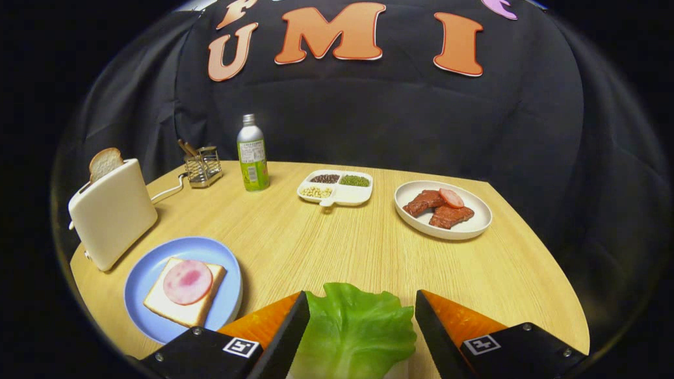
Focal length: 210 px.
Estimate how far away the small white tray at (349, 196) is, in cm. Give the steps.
True span ≈ 16.9 cm
Edge pixels: (297, 188), (372, 188)
Apparent span = 372 - 297 = 75 px
Distance from the camera = focal length · true span / apparent span = 210 · 16.9 / 75 = 47.3 cm
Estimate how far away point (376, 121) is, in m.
0.618
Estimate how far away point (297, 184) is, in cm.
51.3
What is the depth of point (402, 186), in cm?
45.9
